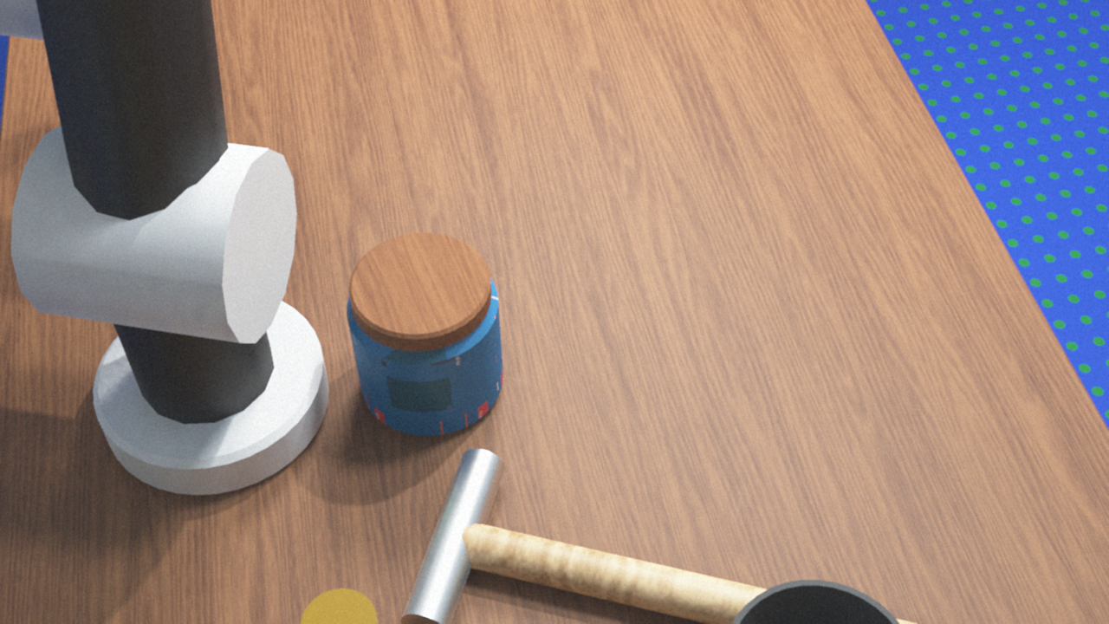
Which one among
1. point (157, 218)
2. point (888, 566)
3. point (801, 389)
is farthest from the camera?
point (801, 389)

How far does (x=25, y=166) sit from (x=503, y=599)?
342 millimetres

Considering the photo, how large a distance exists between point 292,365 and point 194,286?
152 millimetres

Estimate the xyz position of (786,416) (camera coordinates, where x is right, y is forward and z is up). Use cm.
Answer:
(14.2, 84.3, -6.4)

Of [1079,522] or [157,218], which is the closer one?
[157,218]

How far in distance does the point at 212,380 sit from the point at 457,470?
0.148 meters

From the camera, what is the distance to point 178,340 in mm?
744

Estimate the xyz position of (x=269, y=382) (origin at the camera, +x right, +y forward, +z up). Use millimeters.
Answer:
(-170, 821, -42)

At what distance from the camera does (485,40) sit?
1.082 meters

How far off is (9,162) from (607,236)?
440 mm

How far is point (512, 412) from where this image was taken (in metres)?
0.848

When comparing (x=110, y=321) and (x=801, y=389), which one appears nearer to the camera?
(x=110, y=321)

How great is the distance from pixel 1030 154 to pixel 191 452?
4.863 ft

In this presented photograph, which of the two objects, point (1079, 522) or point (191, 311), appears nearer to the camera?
point (191, 311)

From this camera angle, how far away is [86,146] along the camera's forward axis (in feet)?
2.182

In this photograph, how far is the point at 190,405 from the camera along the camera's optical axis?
78.9 centimetres

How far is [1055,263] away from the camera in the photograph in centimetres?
180.7

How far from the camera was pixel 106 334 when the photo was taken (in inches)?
35.15

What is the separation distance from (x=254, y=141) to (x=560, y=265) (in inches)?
10.13

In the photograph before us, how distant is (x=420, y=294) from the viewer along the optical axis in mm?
784

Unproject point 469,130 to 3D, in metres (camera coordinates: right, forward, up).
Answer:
(-0.063, 1.015, 0.134)

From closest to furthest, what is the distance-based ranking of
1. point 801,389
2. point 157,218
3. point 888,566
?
point 157,218
point 888,566
point 801,389

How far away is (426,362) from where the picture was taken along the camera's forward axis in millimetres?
777
